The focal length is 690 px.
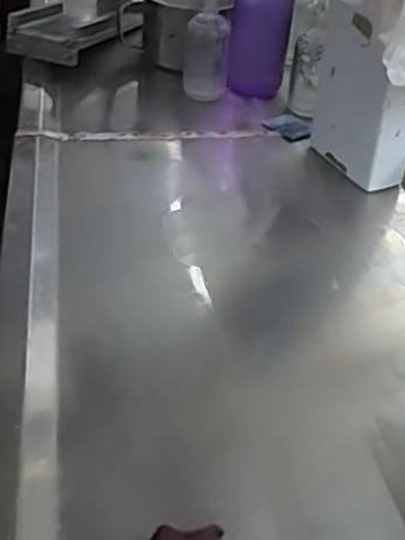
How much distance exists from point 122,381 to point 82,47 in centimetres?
53.0

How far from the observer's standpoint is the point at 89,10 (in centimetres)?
96.2

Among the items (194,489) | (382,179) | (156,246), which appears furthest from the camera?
(382,179)

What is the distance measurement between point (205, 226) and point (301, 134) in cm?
21.5

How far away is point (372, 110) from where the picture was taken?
0.646 meters

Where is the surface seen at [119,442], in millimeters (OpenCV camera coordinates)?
(-48, 97, 434)

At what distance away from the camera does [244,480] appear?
41.6cm

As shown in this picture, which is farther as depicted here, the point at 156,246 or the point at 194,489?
the point at 156,246

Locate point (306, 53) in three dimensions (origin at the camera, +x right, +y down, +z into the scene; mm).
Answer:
(120, -248, 756)

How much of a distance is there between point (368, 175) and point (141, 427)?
1.159ft

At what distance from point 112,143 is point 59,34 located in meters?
0.207

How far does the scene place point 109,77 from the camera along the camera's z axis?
2.836 feet

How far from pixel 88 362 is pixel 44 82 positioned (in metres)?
0.472

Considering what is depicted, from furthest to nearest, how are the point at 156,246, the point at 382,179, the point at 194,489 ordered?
the point at 382,179 → the point at 156,246 → the point at 194,489

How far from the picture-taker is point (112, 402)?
1.495ft

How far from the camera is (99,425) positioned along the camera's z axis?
0.443 metres

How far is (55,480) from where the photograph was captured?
1.365ft

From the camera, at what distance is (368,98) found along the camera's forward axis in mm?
648

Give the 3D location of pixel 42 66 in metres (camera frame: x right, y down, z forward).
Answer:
(-0.201, -0.255, 0.834)

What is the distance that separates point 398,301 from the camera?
56.1 cm

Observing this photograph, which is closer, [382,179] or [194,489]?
[194,489]
